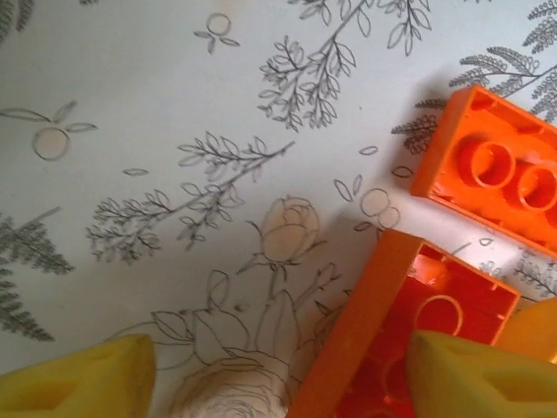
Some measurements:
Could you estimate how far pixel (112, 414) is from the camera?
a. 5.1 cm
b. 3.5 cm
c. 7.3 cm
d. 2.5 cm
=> c. 7.3 cm
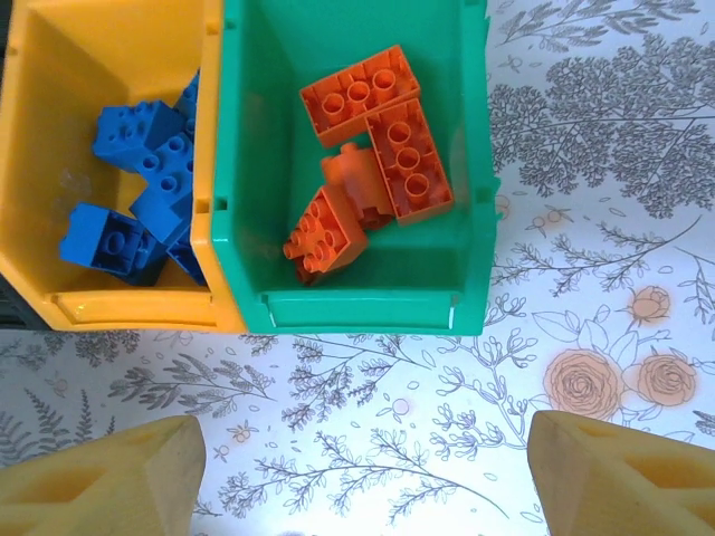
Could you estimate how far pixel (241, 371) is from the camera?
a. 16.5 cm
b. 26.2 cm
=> b. 26.2 cm
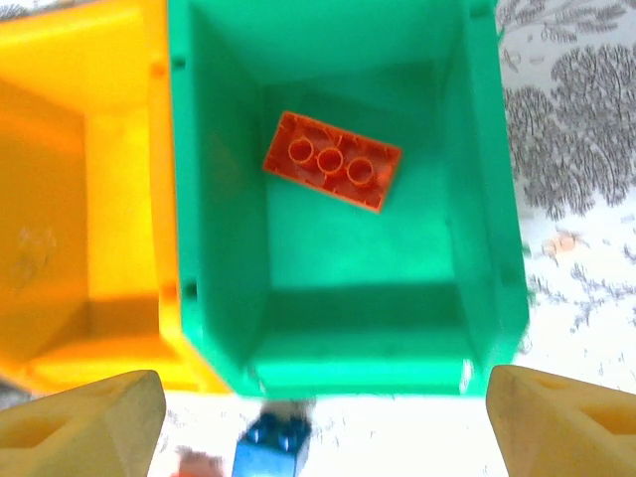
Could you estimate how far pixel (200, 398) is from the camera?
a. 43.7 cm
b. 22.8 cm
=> b. 22.8 cm
